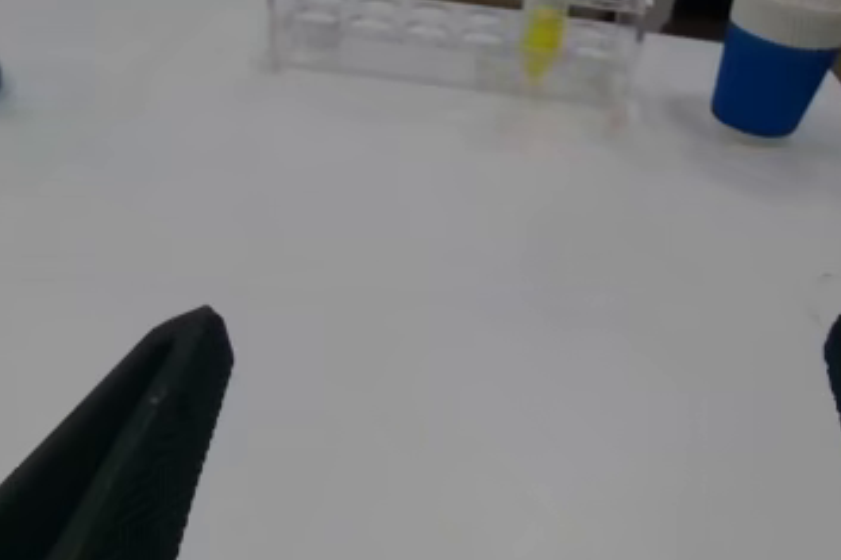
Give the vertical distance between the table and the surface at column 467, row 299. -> It's 0.0 cm up.
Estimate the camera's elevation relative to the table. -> It's 22.5 cm up.
